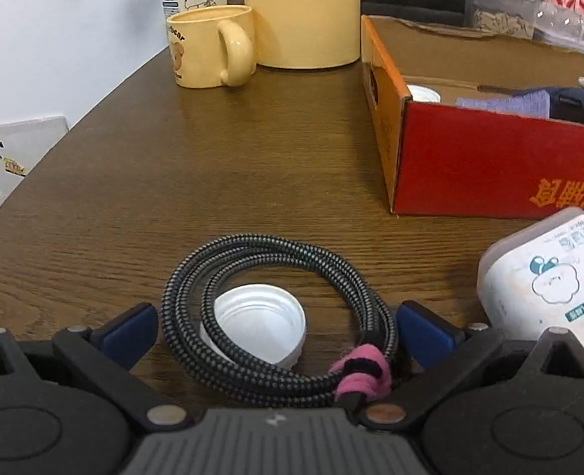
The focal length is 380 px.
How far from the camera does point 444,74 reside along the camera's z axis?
0.350 metres

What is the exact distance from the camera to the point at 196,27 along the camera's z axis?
31.7 cm

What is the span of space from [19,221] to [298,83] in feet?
0.954

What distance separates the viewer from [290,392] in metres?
0.118

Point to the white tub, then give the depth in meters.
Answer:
[566,295], 0.107 meters

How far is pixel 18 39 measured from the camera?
59.3 cm

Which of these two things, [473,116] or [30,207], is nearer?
[473,116]

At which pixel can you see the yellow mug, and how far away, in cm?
(213, 46), 32.9 cm

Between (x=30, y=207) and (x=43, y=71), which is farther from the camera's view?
(x=43, y=71)

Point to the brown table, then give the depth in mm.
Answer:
(180, 179), 244 mm

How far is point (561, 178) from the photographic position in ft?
0.567

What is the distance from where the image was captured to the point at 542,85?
0.336m

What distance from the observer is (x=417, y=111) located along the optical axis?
159mm

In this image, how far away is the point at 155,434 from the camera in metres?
0.054

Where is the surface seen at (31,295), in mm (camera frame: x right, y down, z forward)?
(-145, 35, 171)

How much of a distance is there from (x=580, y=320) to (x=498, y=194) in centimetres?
10.3

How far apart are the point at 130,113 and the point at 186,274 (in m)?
0.250

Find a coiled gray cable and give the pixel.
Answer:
[365, 296]

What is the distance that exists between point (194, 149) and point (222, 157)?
27mm

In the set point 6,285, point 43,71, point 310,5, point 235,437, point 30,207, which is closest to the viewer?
point 235,437

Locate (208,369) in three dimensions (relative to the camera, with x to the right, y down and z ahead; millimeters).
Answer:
(-29, 47, 125)
